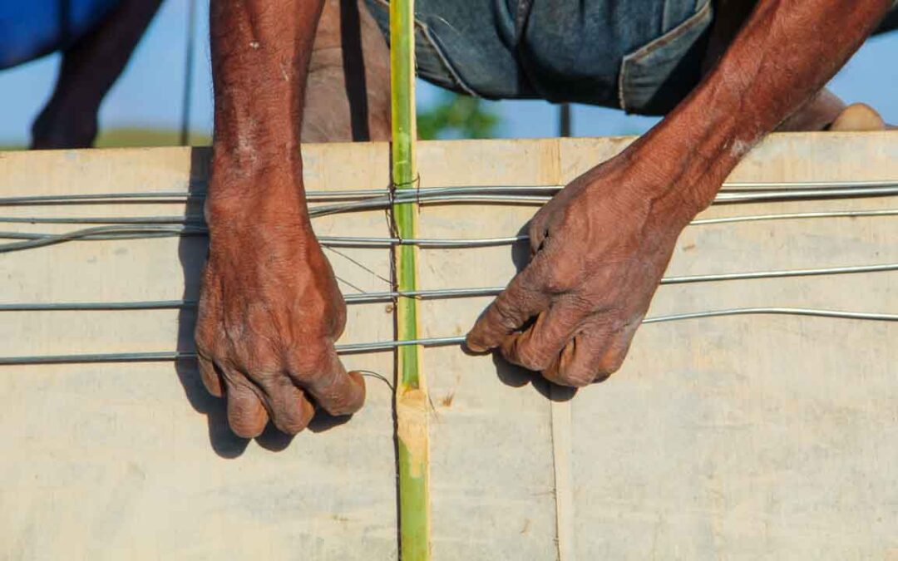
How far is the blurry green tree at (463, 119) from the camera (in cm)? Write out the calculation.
Opposite edges: (416, 117), (498, 115)
Real size ≈ 25.4 cm
Size in the image = √((498 − 416)² + (117 − 115)²) = 82 px
Focal length ≈ 5410 px
Depth = focal length × real size / size in the image = 5410 × 25.4 / 82 = 1675.8 cm
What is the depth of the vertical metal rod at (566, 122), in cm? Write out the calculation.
Opposite edges: (565, 103), (565, 137)
Real size ≈ 2.4 cm
Size in the image = 137 − 103 = 34 px
Depth = focal length × real size / size in the image = 5410 × 2.4 / 34 = 381.9 cm
